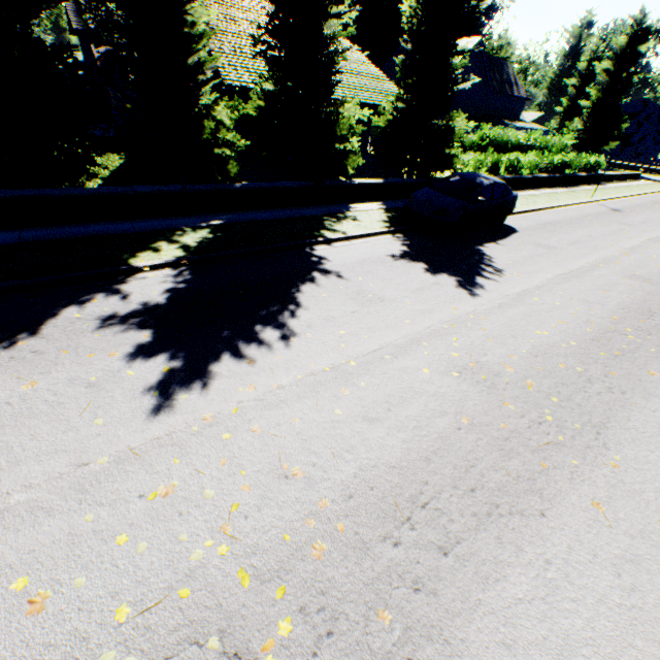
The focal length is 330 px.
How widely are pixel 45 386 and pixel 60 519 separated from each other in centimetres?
190

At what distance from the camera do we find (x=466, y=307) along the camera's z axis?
680 centimetres

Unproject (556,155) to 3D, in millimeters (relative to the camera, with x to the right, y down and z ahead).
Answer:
(17116, -13217, 24953)

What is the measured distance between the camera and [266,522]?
297 cm

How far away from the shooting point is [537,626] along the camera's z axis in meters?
2.54

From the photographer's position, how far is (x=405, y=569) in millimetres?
2770

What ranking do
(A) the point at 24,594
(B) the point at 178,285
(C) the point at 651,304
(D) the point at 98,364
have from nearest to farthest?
(A) the point at 24,594 < (D) the point at 98,364 < (B) the point at 178,285 < (C) the point at 651,304

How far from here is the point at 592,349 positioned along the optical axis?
234 inches

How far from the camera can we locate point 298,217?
10.7 metres

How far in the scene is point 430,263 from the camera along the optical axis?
870 centimetres

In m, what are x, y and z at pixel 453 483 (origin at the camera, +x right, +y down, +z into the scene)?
(1.30, 1.61, 3.47)

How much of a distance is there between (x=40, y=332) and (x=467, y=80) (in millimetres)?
50662

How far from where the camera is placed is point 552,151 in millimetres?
24719

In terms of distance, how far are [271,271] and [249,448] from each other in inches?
181

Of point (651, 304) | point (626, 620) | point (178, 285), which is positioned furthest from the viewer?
point (651, 304)

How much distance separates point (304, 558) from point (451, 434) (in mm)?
2187

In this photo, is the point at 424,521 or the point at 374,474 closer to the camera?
the point at 424,521

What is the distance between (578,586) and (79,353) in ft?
20.1

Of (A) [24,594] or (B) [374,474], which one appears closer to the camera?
(A) [24,594]

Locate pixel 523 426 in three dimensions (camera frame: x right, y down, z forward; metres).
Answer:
(2.48, 1.24, 4.24)

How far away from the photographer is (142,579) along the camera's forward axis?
100.0 inches

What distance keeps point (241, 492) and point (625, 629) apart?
331 centimetres

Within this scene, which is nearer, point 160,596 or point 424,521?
point 160,596
